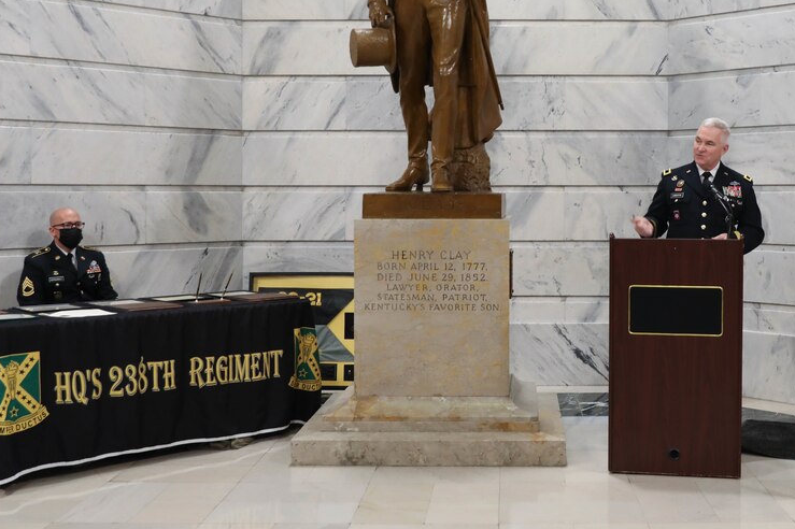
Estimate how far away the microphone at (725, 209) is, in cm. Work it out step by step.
Edge pixels: (712, 179), (720, 237)
Real size parallel to the image plane ≈ 36.5 cm
Size in the image = √((720 − 712)² + (237 − 179)²) = 59 px
Focal length ≈ 990 px
Depth = focal length × real size ÷ size in the image = 990 × 36.5 ÷ 59 = 612.5 cm
